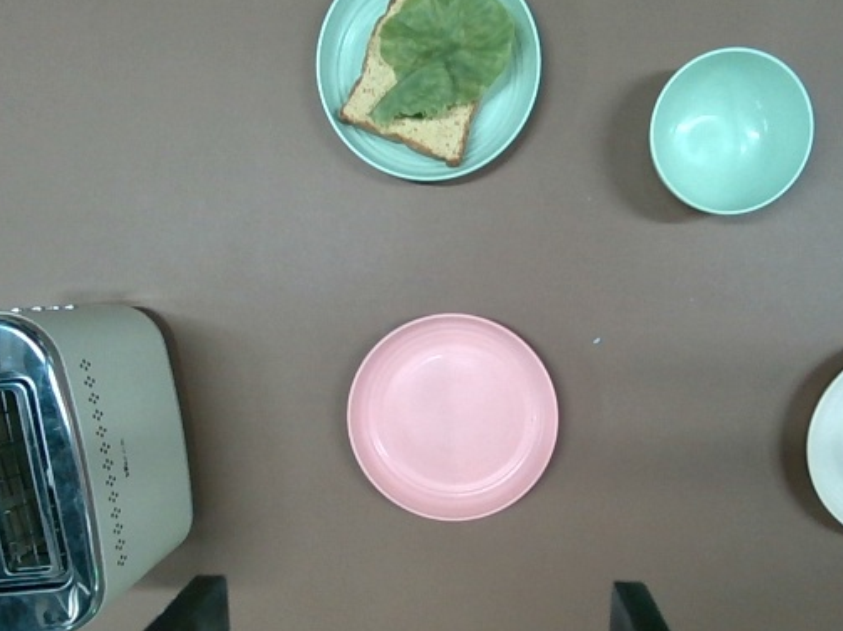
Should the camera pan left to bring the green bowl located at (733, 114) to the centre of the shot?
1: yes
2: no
2
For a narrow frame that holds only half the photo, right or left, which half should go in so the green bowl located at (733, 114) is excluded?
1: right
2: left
2
